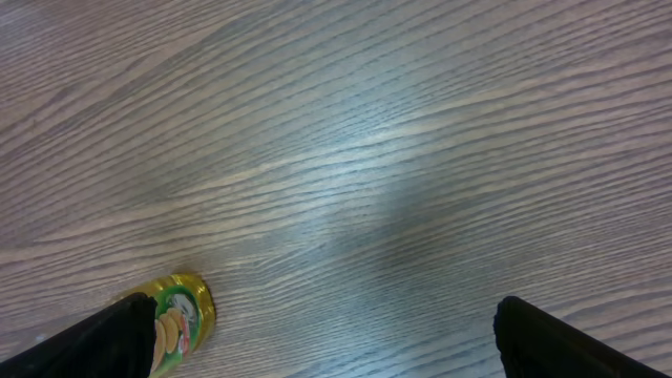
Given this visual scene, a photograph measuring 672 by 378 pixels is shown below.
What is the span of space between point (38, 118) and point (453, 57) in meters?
0.356

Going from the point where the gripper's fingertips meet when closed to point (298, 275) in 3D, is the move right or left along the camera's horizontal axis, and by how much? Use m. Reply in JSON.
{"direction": "left", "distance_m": 0.027}

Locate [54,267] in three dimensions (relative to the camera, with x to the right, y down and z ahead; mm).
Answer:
(-248, 71, 300)

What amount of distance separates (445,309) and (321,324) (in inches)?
3.77

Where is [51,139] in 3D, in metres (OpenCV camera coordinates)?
(-0.249, -0.043, 0.298)

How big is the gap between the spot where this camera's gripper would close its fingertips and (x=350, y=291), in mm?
176

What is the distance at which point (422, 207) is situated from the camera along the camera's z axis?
256 millimetres

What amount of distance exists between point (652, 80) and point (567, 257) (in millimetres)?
135

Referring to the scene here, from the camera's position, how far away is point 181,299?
0.250 metres

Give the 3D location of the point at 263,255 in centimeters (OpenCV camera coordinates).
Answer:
(-5.6, 5.5, 27.4)

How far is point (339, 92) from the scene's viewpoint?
0.263 meters

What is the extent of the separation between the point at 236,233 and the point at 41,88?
0.221m

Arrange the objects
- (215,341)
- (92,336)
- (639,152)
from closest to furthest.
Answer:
(92,336)
(639,152)
(215,341)

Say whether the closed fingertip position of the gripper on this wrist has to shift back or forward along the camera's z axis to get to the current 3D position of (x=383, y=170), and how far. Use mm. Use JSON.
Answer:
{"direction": "forward", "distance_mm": 164}

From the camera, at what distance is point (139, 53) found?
28.6 centimetres

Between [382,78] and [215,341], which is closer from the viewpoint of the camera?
[382,78]

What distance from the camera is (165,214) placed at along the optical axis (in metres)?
0.285

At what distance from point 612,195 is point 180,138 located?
12.99 inches

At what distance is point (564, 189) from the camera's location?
0.793 feet

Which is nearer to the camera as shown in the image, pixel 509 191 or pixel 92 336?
pixel 92 336

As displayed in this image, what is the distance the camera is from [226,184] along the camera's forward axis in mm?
277

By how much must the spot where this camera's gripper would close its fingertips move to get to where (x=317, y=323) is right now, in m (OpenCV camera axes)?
(-0.012, 0.073, 0.174)

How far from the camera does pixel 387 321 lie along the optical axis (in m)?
0.261

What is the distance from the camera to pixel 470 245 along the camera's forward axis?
25.1 cm

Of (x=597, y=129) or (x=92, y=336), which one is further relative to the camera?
(x=597, y=129)

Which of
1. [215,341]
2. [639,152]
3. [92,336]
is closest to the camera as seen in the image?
[92,336]

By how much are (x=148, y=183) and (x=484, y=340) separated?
0.968 feet
